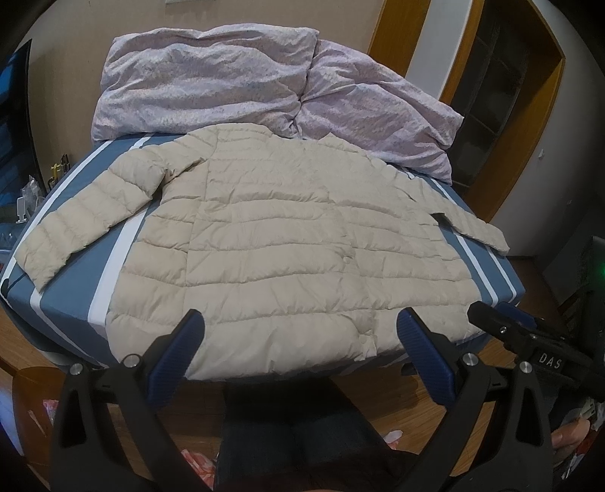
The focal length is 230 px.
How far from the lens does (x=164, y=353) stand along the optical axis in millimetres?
68

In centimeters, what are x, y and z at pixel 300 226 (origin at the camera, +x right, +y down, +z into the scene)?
(-0.2, -2.7, 30.2)

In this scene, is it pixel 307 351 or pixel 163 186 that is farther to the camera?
pixel 163 186

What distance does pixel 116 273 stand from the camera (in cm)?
21.7

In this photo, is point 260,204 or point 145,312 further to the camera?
point 260,204

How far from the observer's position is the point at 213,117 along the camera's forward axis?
0.51 meters

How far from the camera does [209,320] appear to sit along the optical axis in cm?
19.8

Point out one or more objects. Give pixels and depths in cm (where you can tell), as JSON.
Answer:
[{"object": "blue striped bed", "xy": [76, 302]}, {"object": "beige puffer jacket", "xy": [287, 249], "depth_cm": 26.9}]

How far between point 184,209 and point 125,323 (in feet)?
0.56

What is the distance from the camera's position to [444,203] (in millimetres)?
521

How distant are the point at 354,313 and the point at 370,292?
0.130ft

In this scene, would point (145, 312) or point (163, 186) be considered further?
point (163, 186)

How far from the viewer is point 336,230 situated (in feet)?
1.01

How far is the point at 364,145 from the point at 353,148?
0.247ft

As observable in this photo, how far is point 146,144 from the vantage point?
1.480 ft

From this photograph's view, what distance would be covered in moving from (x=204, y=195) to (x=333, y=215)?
191mm

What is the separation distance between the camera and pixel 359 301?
0.24m

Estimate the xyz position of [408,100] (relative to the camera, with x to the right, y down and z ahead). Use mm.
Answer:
(329, -456, 560)
